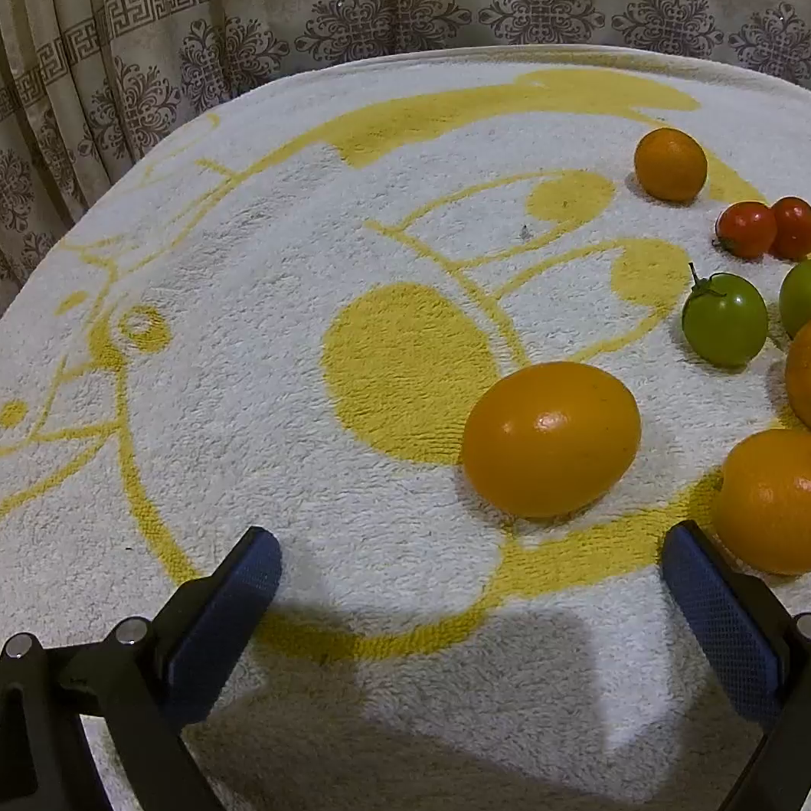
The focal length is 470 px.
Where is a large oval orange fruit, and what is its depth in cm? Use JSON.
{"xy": [552, 439], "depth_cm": 9.7}
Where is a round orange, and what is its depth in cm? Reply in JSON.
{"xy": [787, 499], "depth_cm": 8.8}
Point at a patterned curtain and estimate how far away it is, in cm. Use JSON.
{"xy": [400, 4], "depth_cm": 36.5}
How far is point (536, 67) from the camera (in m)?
0.34
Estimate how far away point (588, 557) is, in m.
0.11
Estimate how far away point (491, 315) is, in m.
0.16
